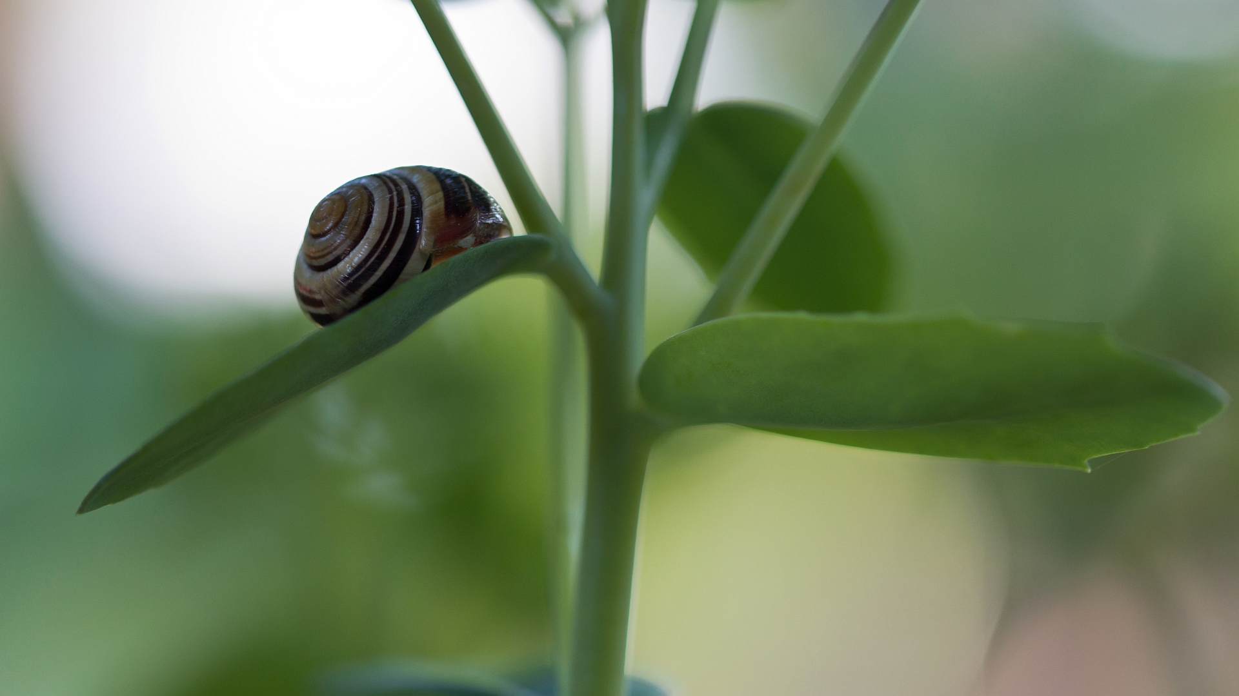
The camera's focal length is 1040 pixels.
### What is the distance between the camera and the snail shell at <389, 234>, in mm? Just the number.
88

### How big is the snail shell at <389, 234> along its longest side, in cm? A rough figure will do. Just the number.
2

